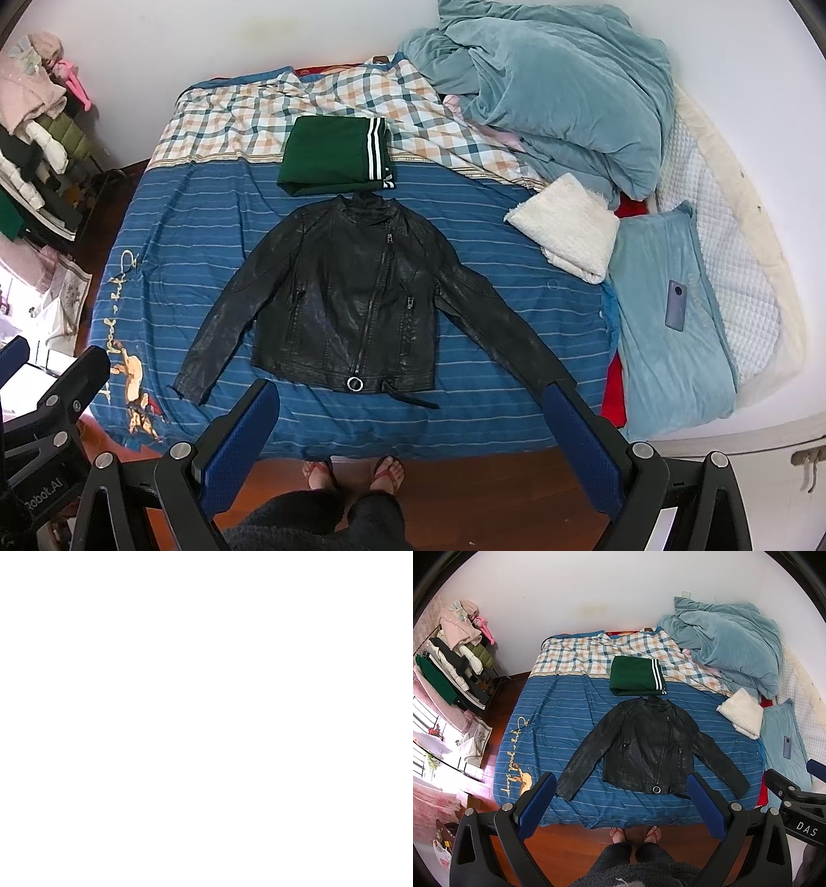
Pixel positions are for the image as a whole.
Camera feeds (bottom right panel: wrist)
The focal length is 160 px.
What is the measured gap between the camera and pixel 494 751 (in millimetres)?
1218

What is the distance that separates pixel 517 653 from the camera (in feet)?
4.570

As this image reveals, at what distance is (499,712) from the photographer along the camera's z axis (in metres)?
1.438

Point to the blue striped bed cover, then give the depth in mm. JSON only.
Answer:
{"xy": [557, 711], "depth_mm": 927}

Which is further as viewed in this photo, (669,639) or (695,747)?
(669,639)

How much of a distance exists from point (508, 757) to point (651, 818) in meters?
0.849

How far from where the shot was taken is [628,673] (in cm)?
95.0

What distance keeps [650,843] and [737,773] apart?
2.304 feet

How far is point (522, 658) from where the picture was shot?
1.474 metres

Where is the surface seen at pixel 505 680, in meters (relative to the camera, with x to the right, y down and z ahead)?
(-1.624, -0.629, 1.667)

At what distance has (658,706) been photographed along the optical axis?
0.918 meters

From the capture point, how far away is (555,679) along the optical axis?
1.056 m

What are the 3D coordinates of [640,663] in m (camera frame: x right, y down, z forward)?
(0.121, -0.423, 0.998)

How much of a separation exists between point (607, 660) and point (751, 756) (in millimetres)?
1237

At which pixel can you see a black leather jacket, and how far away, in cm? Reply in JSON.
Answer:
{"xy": [645, 748], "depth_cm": 79.1}

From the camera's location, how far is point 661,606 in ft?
3.575

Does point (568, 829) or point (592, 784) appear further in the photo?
point (568, 829)

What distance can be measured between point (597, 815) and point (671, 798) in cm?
35.2

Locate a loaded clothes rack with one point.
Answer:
(451, 659)
